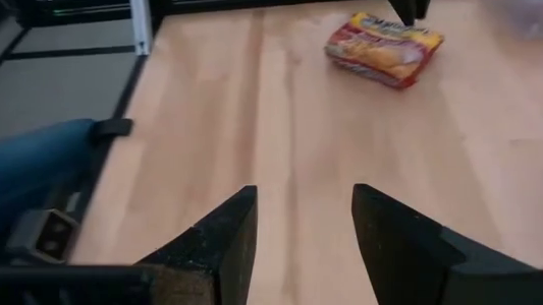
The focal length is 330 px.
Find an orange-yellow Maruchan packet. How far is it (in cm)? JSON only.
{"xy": [385, 49], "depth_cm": 41.1}
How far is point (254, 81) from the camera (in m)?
0.455
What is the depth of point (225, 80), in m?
0.463
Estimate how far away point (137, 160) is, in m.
0.394
